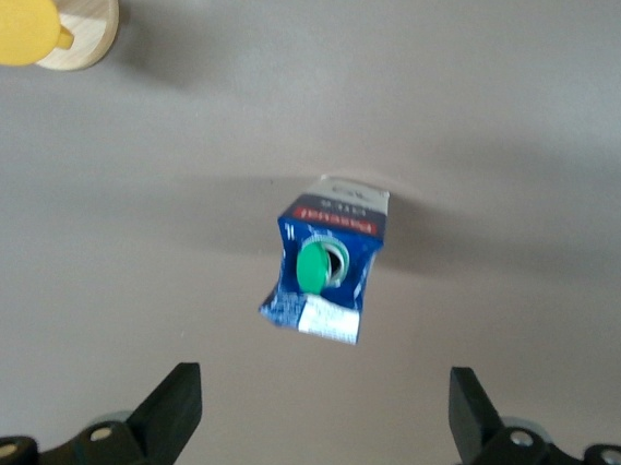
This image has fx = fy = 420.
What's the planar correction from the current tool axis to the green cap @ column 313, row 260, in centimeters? 1.4 centimeters to the left, then 3.4 centimeters up
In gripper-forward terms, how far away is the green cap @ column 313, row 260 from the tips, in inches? roughly 4.2 inches
